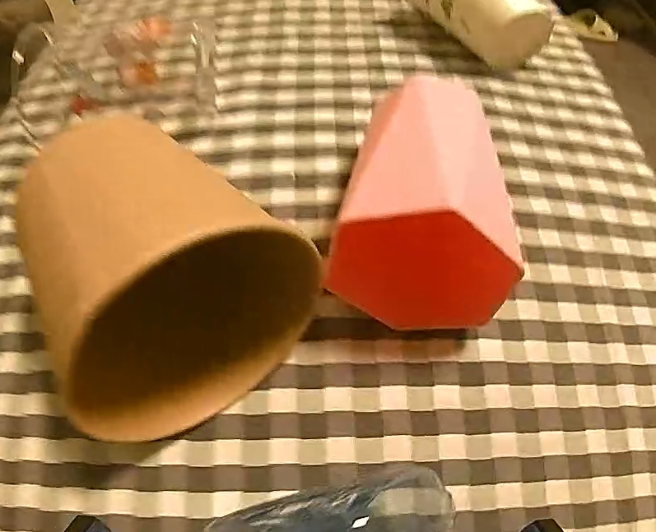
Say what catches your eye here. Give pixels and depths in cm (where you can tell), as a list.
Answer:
- checked table (580, 394): 18.1 cm
- brown paper cup (152, 279)
- pink faceted cup (424, 205): 14.6 cm
- clear glass cup (119, 65)

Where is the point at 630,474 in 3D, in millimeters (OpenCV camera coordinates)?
(122, 75, 162)

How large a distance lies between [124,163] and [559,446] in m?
0.18

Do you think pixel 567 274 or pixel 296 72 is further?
pixel 296 72

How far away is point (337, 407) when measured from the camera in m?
0.18

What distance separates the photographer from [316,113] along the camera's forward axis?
0.26 metres

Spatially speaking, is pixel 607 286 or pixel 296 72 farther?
pixel 296 72

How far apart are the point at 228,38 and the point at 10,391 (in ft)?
0.81

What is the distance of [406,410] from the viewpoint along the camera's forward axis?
17.7 centimetres

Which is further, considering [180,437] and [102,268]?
[180,437]

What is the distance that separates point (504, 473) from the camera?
0.539ft

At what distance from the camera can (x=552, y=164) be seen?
0.25 meters

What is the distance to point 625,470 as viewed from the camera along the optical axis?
163mm

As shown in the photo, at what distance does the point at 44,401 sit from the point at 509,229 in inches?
7.29

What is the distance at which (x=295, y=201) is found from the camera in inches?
8.98

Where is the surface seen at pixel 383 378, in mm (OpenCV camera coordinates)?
(21, 41, 184)

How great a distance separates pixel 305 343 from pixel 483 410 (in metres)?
0.07

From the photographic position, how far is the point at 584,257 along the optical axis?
216 mm
